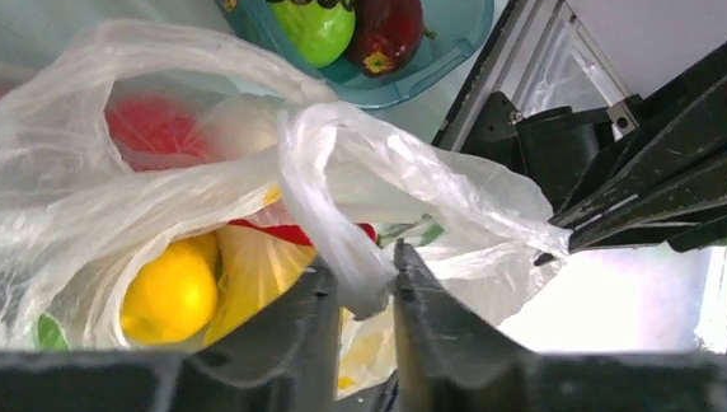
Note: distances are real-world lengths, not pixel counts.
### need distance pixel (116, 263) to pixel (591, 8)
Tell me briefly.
Pixel (116, 263) and pixel (591, 8) are 688 mm apart.

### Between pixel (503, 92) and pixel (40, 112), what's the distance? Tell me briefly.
The distance of pixel (503, 92) from pixel (40, 112) is about 502 mm.

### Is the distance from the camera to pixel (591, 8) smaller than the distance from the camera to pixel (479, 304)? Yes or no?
no

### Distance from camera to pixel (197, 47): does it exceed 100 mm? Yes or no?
yes

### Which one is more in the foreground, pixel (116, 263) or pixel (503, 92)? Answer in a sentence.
Of pixel (116, 263) and pixel (503, 92), the shallower in depth is pixel (116, 263).

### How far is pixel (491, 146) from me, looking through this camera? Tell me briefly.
Pixel (491, 146) is at a depth of 523 mm.

